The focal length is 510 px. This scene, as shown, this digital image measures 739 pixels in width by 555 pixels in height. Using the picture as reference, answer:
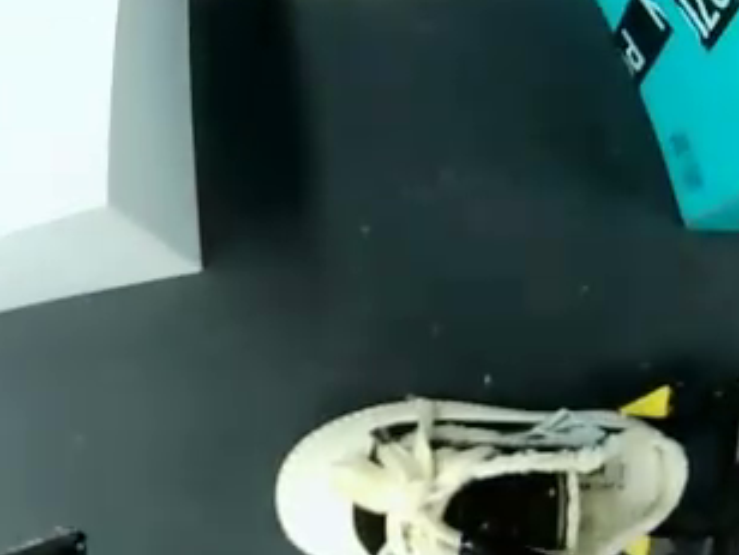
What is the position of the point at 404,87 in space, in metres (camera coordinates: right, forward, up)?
(0.031, 0.368, 0.144)

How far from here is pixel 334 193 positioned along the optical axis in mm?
348

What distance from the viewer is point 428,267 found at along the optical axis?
340mm

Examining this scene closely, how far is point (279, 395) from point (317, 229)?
11.4cm

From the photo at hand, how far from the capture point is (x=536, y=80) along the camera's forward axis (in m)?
0.38

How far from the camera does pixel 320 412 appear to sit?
318 millimetres

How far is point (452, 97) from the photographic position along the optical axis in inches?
14.47

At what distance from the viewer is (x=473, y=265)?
13.46 inches

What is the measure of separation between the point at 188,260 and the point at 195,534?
186mm

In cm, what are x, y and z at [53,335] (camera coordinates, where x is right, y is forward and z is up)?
(-23.0, 32.0, -3.6)

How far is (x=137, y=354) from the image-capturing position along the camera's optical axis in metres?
0.32

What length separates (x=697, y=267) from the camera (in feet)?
1.15

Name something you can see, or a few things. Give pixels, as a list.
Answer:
- shoe (485,484)

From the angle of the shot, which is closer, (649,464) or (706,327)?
(649,464)

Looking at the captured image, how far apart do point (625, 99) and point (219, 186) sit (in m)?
0.34

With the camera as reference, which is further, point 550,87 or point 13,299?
point 550,87

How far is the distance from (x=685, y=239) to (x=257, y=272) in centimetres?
33.4

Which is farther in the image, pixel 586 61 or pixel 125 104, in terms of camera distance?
pixel 586 61
